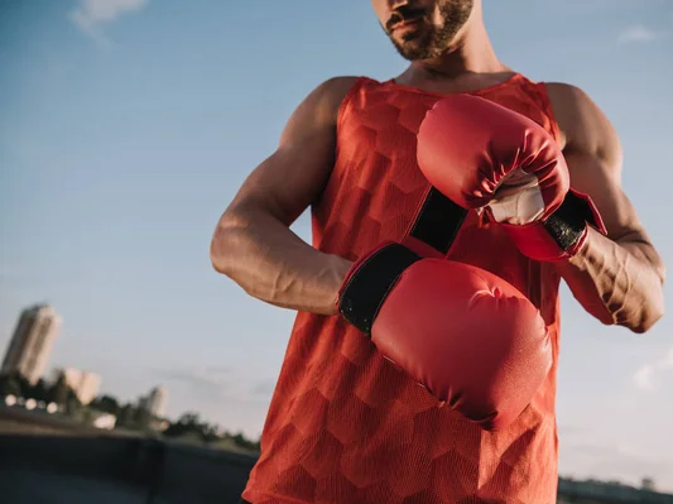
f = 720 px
lens-to-red boxing glove located at (452, 330) distance: 840 millimetres
closest to lens, the point at (485, 369) or the point at (301, 176): The point at (485, 369)
camera range to the point at (306, 153): 1245 millimetres
distance from camera to the point at (456, 126): 935 millimetres
3D distance between the point at (301, 176) and the point at (306, 153): 45 millimetres
distance from the point at (456, 126) to the red boxing glove located at (452, 330): 271 millimetres
